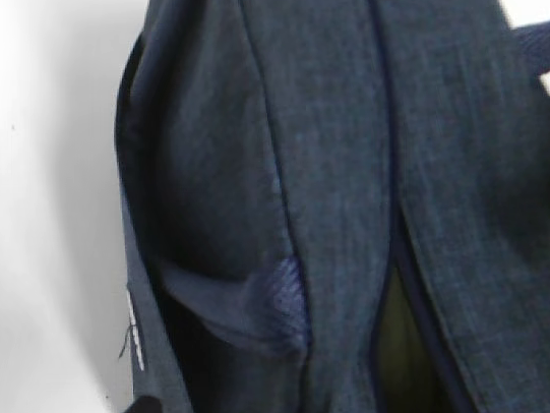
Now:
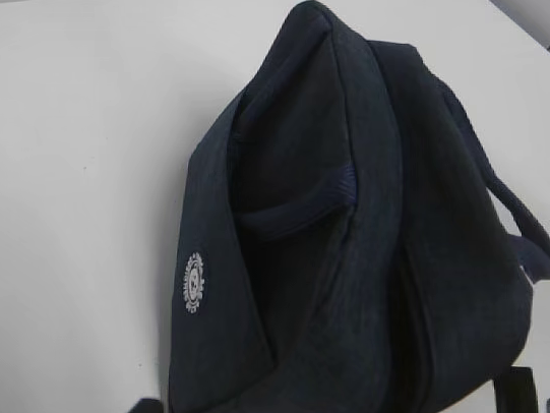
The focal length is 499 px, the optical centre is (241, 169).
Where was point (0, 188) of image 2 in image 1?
out of view
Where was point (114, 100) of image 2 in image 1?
[57, 57]
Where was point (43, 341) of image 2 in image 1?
out of view
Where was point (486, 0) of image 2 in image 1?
out of view
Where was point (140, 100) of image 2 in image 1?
[91, 55]
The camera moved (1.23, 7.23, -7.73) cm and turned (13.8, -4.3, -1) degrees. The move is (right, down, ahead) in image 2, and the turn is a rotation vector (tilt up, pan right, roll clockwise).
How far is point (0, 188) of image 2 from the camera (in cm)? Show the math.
Match in image 1: out of view, so can't triangulate
Depth by eye: about 39.3 cm
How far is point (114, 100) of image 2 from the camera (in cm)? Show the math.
Match in image 1: (57, 57)
Lens distortion: small
With the camera's turn undone = (57, 57) rotated by (-13.8, 4.3, 1) degrees = (103, 178)
Shift in y = 178 - 100 = 78 px
Pixels from centre = 178 - 169 = 9 px
Depth = (focal length * move down - pixels from centre * move ahead) / shift = (499 * 7.23 - 9 * (-7.73)) / 78 = (3607.77 - (-69.57)) / 78 = 3677.34 / 78 = 47.1 cm
